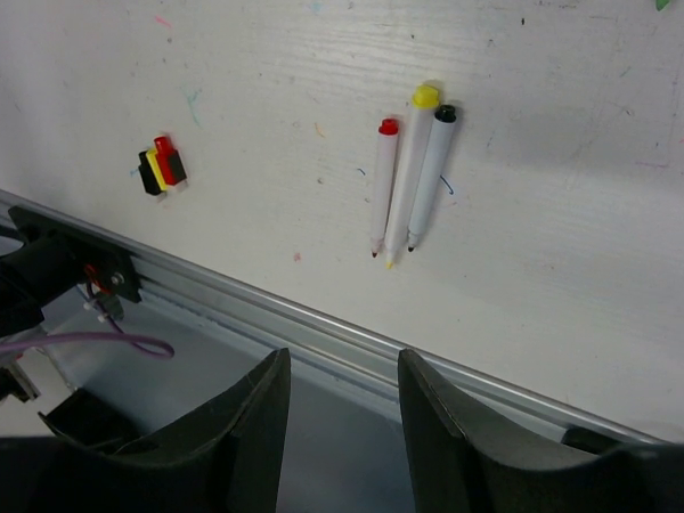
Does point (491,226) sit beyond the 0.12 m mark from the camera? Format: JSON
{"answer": true}
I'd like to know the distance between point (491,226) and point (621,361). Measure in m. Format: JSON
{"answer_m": 0.10}
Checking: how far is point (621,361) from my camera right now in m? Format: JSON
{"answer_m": 0.23}
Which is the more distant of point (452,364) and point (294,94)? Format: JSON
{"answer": "point (452,364)"}
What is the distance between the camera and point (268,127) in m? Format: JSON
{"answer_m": 0.27}
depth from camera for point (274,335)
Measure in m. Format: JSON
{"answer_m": 0.40}
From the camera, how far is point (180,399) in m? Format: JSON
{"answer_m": 0.63}
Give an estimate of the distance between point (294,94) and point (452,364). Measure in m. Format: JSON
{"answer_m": 0.20}
